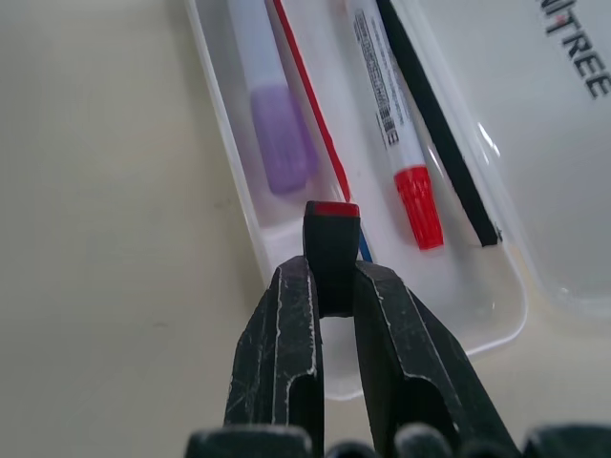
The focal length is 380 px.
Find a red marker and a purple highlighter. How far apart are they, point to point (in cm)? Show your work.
Red marker: pixel (387, 91), depth ≈ 15.4 cm
Purple highlighter: pixel (275, 125), depth ≈ 13.8 cm
Offset in the image plane ≈ 4.8 cm
Depth offset = 15.4 - 13.8 = 1.6 cm
Straight-line distance = √(offset in the image plane² + depth offset²) = √(4.8² + 1.6²) = 5.1 cm
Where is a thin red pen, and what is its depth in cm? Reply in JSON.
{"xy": [310, 95], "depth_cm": 15.4}
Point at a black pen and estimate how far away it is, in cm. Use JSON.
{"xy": [434, 106], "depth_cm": 15.2}
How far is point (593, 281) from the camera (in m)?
0.127
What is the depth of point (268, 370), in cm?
6.0
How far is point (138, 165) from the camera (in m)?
0.151
